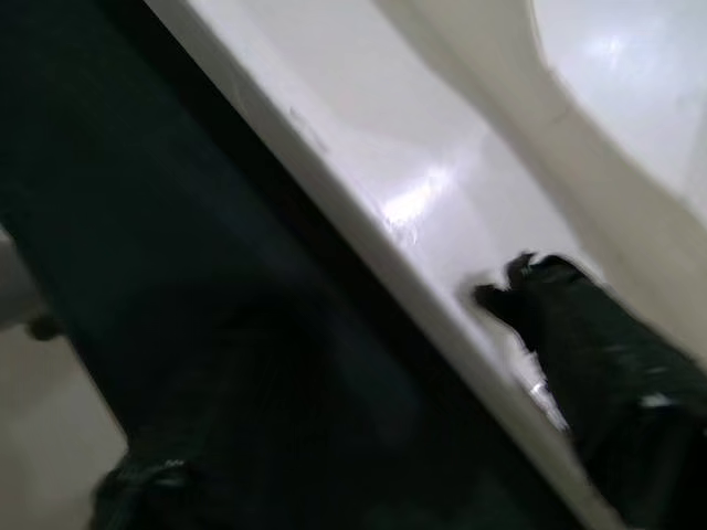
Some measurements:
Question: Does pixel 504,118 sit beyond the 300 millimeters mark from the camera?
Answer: Nope

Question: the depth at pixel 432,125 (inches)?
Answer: Roughly 6.2 inches from the viewpoint.

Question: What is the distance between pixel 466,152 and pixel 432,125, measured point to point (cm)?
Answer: Approximately 1.6 centimeters.

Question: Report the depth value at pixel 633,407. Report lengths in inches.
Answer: It's roughly 2.4 inches from the lens.

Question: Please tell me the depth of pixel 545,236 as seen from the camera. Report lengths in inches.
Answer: Pixel 545,236 sits about 6.2 inches away.

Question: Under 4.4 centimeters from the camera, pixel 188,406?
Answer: Nope

